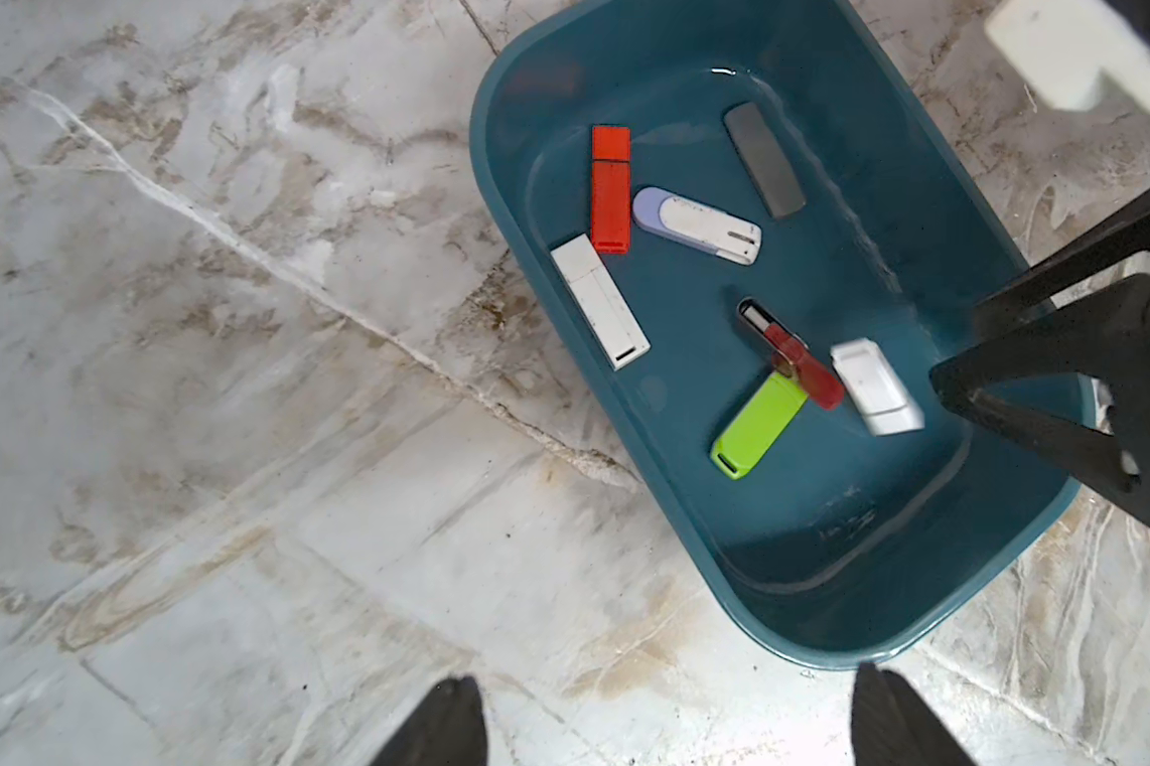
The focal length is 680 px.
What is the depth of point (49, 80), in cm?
28.3
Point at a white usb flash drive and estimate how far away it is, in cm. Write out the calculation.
Position in the image: (578, 264)
Opposite edges: (567, 243), (634, 360)
Apparent size = sqrt((634 - 567)**2 + (360 - 243)**2) = 135 px
Physical size ~ 5.5 cm
Distance = focal length * physical size / apparent size = 680 * 5.5 / 135 = 27.7 cm
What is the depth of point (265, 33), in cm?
30.0
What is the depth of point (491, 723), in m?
0.258
